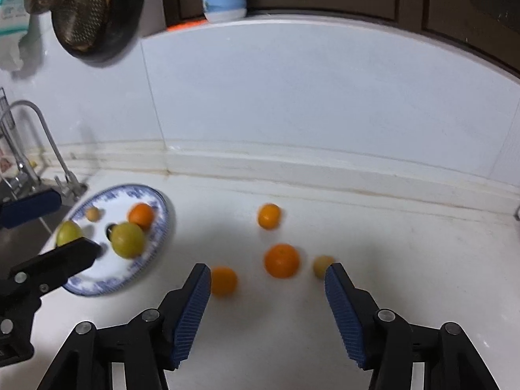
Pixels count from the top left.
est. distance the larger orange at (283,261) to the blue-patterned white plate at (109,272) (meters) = 0.233
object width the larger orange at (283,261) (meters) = 0.040
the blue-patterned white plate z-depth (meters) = 0.270
